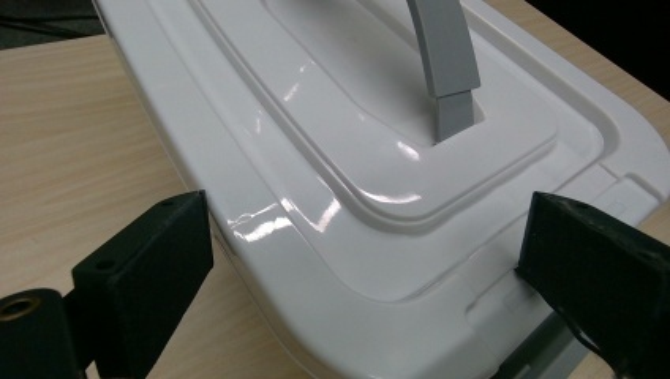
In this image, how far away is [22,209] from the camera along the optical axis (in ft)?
0.73

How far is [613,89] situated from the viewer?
401 millimetres

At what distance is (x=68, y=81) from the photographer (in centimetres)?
28.9

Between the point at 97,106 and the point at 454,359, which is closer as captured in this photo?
the point at 454,359

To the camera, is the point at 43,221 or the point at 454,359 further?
the point at 43,221

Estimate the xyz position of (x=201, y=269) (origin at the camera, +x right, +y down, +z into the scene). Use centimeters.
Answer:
(-3.4, 2.0, 8.8)

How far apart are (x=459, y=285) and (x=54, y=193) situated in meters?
0.26

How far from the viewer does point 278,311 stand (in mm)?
84

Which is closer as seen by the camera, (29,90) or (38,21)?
(29,90)

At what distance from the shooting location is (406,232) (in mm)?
111

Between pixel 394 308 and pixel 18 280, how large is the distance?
8.99 inches

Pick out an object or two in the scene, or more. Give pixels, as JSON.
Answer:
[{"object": "glossy lid", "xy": [332, 158]}, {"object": "grey handle", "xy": [446, 63]}]

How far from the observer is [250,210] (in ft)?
0.32

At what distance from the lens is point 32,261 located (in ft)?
0.67

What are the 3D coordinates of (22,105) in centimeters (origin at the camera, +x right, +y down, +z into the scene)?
(-24.6, -6.7, 26.8)

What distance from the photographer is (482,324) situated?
90 millimetres

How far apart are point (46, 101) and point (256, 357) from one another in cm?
26.2

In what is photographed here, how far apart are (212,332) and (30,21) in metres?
1.66
